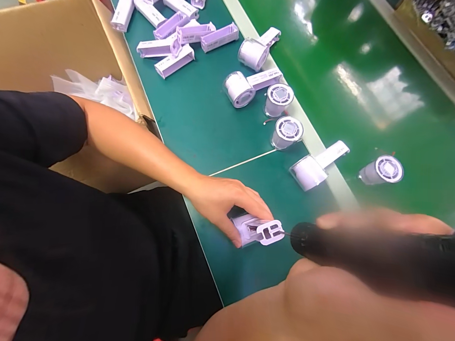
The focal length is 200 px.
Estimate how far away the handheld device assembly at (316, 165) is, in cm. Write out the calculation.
Edges: (296, 181), (346, 145)
Real size ~ 13.2 cm
Apparent size = sqrt((346 - 296)**2 + (181 - 145)**2) = 62 px
Distance = focal length * real size / apparent size = 200 * 13.2 / 62 = 42.6 cm
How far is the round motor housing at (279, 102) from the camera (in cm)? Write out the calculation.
Edges: (279, 83), (279, 116)
Real size ~ 7.7 cm
Apparent size = 116 - 83 = 33 px
Distance = focal length * real size / apparent size = 200 * 7.7 / 33 = 46.7 cm
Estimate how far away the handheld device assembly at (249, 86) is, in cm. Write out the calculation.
Edges: (230, 101), (278, 68)
Real size ~ 13.9 cm
Apparent size = sqrt((278 - 230)**2 + (101 - 68)**2) = 58 px
Distance = focal length * real size / apparent size = 200 * 13.9 / 58 = 47.9 cm
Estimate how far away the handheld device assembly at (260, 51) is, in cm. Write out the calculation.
Edges: (273, 27), (248, 67)
Real size ~ 12.1 cm
Apparent size = sqrt((273 - 248)**2 + (67 - 27)**2) = 47 px
Distance = focal length * real size / apparent size = 200 * 12.1 / 47 = 51.5 cm
